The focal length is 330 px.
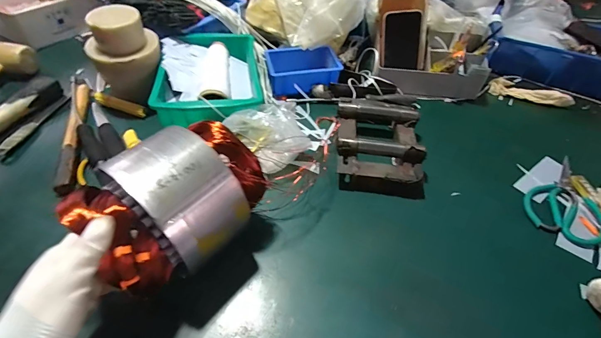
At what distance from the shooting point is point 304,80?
65.3cm

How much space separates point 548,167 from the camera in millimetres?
567

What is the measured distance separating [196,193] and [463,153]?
491 mm

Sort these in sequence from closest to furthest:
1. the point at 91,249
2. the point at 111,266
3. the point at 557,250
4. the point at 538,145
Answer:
1. the point at 91,249
2. the point at 111,266
3. the point at 557,250
4. the point at 538,145

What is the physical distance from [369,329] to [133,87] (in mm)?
531

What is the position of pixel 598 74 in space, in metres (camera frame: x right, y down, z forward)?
(0.632, -0.201, 0.697)

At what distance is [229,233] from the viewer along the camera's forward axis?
1.213 feet

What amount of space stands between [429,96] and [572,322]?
445 mm

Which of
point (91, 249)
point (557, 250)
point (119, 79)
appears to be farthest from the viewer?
point (119, 79)

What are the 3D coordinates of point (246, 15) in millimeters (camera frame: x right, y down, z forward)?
(-123, -347, 745)

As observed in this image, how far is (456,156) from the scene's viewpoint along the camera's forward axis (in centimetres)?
59.9

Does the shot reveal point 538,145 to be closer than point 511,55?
Yes

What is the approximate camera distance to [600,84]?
71.3cm

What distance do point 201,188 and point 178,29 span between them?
44.8 centimetres

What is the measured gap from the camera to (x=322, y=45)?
69.1 centimetres

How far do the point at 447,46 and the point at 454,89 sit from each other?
3.65 inches

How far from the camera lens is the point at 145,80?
583mm

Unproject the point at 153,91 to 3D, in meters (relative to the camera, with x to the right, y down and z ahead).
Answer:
(-0.238, -0.125, 0.534)

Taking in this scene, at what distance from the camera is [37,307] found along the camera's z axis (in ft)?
0.779

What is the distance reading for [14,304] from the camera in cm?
23.9

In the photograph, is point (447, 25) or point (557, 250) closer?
point (557, 250)

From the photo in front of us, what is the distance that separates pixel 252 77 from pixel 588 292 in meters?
0.578

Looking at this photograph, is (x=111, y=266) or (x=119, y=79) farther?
(x=119, y=79)
